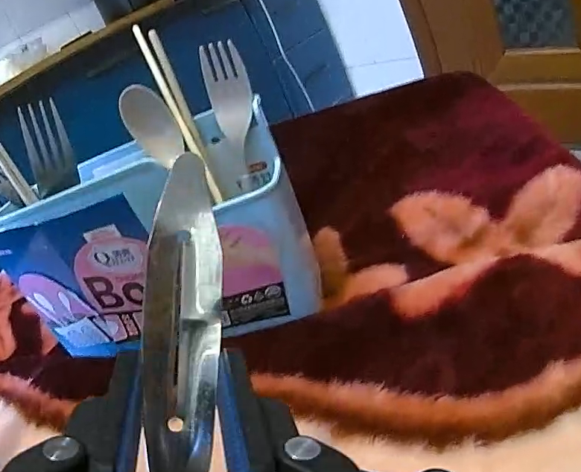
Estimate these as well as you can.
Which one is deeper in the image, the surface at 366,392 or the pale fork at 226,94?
pale fork at 226,94
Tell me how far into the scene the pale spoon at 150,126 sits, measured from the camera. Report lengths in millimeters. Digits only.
260
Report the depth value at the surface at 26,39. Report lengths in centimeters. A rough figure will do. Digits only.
113
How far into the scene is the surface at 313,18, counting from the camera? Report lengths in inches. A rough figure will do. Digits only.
56
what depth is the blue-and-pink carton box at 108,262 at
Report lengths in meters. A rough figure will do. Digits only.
0.23
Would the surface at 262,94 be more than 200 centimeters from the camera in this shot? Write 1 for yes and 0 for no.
0
